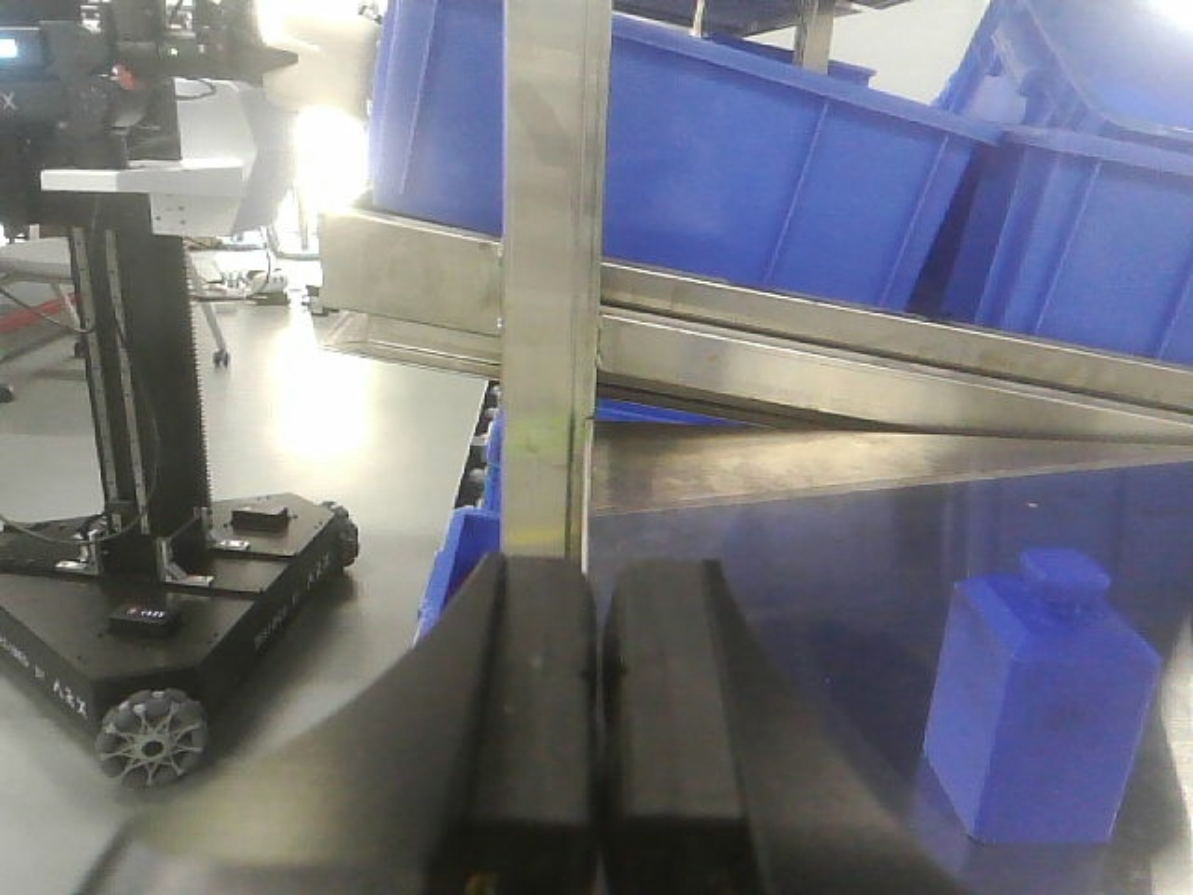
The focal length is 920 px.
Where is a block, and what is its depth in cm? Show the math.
Location: (1035, 702)
Edge pixels: (1015, 842), (1072, 551)
Apparent span = sqrt((1072 - 1015)^2 + (842 - 551)^2) = 297 px
Real span: about 9.0 cm
Distance = focal length * real span / apparent span = 920 * 9.0 / 297 = 27.9 cm
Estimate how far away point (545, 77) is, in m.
0.54
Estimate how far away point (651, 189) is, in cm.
69.5
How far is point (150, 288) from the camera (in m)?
1.36
